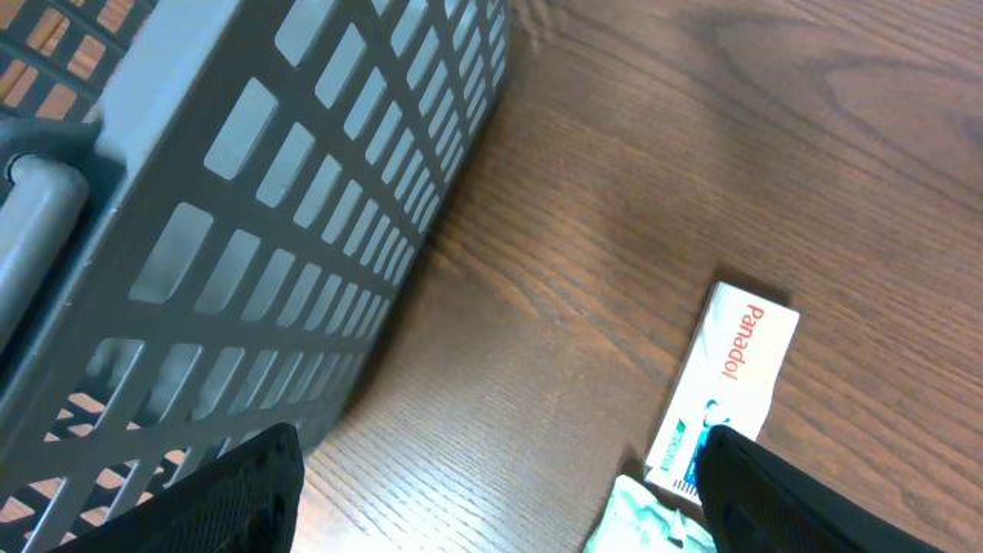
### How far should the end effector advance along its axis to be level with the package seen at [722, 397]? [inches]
6.4 inches

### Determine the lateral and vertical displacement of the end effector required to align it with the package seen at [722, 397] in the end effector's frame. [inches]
right by 5.3 inches, down by 4.8 inches

